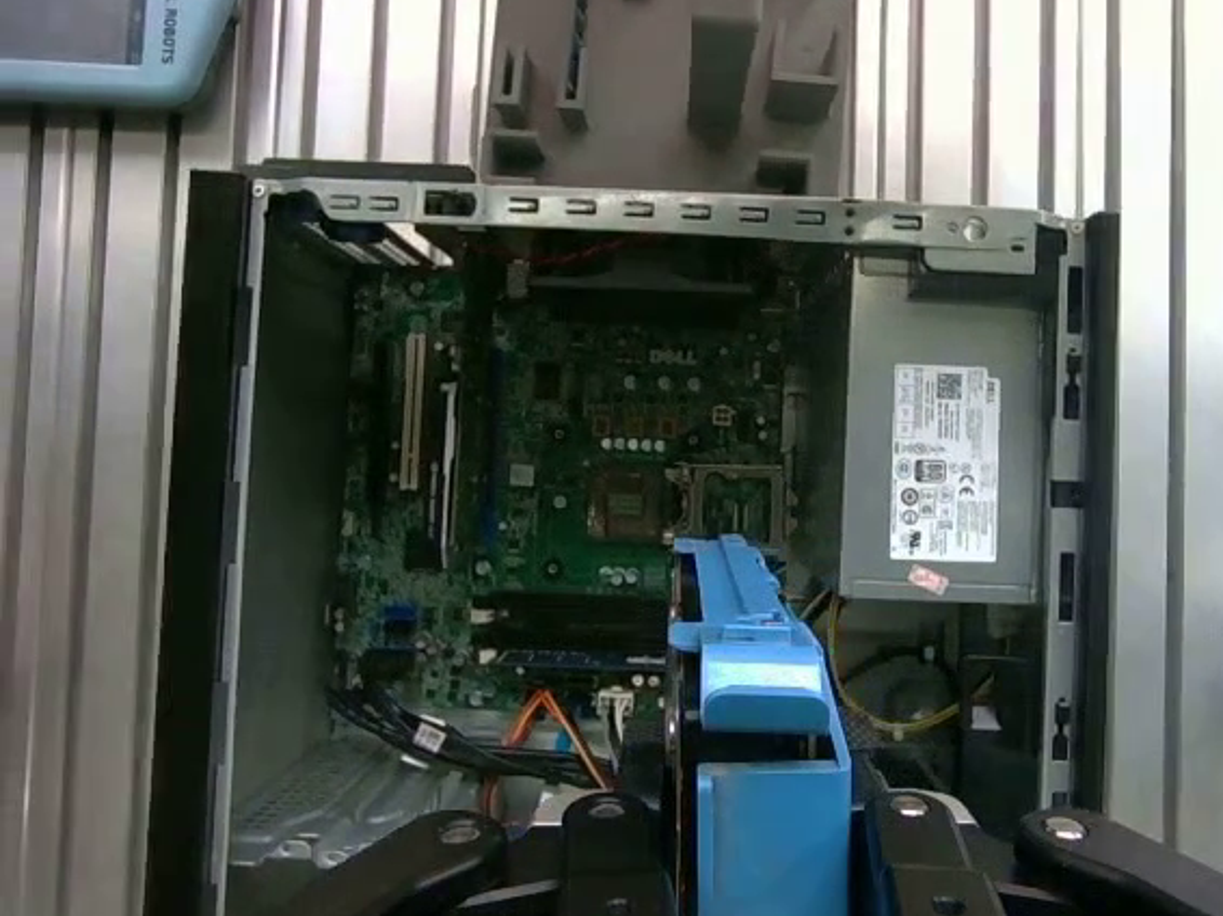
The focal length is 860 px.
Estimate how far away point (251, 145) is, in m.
0.504
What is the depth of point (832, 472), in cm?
36.4
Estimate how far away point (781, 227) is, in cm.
32.9
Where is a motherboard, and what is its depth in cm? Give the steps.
Position in the image: (541, 439)
Opposite edges: (346, 481), (790, 509)
Span in pixels = sqrt((790 - 346)^2 + (509 - 481)^2) = 445 px
Real span: about 24.5 cm
Distance = focal length * real span / span in pixels = 860 * 24.5 / 445 = 47.3 cm
